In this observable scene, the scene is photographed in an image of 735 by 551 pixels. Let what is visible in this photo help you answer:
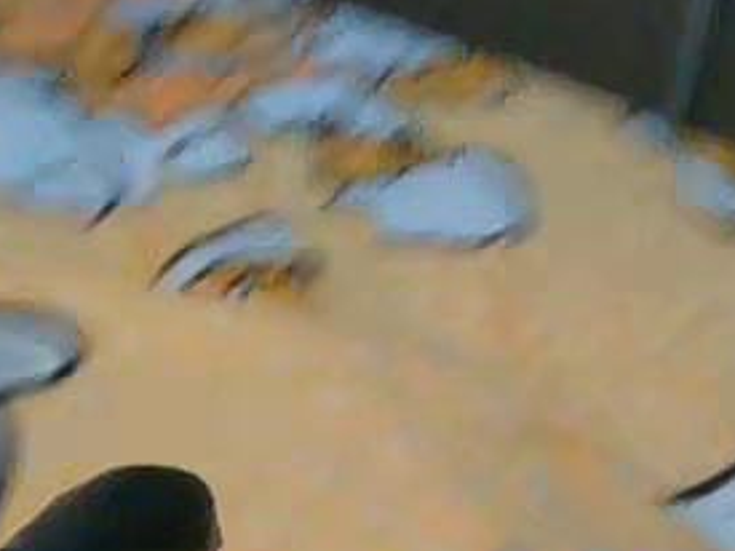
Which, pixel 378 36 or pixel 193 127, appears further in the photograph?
pixel 378 36

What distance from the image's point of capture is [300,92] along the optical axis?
762 millimetres

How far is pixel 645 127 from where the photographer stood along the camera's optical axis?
2.660 ft

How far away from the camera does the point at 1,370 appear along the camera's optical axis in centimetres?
35.4

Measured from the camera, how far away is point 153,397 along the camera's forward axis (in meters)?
0.352

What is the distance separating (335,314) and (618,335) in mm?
142

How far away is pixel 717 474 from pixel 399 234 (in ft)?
0.706

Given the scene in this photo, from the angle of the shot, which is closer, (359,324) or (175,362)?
(175,362)

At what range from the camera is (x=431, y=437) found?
0.353 m

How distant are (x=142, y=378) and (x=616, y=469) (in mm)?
166

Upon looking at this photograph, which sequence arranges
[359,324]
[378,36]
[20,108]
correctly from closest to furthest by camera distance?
1. [359,324]
2. [20,108]
3. [378,36]

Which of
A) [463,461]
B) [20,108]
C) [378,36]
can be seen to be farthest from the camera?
[378,36]

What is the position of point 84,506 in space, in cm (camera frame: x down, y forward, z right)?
(1.9, 9.0, -2.3)

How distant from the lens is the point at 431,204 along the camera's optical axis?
62.7 centimetres

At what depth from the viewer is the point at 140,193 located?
23.01 inches

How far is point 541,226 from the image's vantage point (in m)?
0.622

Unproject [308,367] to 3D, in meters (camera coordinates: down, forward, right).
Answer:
(0.031, 0.369, -0.019)

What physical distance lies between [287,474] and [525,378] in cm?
18.2

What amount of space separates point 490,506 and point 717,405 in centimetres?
20.8

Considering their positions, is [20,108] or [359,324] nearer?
[359,324]

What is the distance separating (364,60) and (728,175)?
0.938ft

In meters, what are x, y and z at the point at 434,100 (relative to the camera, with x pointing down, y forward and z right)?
(-0.122, 0.797, 0.048)

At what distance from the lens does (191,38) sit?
0.856m
